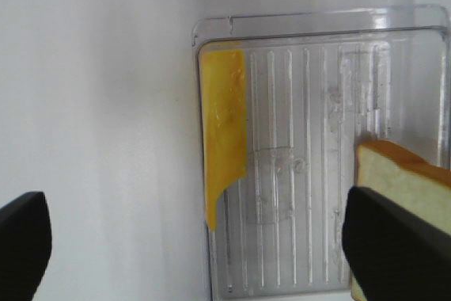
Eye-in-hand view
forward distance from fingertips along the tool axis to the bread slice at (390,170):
0.095 m
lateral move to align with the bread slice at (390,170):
Right: 0.112 m
